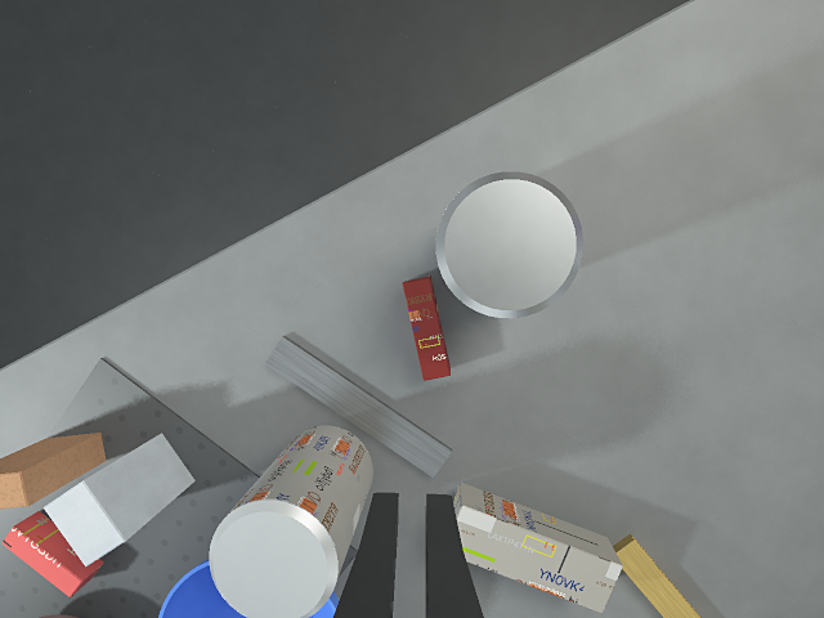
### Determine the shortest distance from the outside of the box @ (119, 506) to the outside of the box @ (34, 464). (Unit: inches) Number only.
0.7

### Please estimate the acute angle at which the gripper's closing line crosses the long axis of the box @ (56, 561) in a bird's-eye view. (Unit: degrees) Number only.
37

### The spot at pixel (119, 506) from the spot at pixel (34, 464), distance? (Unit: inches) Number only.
2.6

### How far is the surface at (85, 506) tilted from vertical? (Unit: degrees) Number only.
90

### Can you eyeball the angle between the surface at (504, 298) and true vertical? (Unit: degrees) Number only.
90

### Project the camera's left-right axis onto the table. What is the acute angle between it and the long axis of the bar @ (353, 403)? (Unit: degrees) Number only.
34

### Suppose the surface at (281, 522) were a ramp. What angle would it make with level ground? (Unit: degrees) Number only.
1

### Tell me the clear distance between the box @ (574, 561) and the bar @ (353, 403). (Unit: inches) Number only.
0.7

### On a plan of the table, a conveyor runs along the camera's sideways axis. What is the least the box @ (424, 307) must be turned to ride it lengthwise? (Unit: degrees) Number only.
78

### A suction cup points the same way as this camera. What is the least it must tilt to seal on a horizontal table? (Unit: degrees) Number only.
7

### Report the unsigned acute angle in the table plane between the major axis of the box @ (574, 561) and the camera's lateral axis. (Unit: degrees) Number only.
20

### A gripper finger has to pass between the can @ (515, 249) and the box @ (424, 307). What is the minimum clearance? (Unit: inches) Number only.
0.4

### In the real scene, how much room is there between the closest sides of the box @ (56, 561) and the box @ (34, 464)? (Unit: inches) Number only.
1.5

